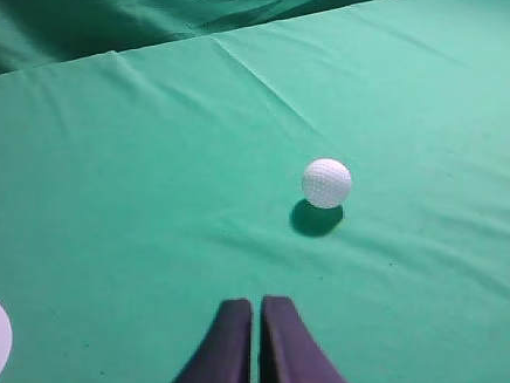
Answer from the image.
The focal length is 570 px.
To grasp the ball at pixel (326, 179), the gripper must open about 4 centimeters.
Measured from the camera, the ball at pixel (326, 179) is 45 centimeters away.
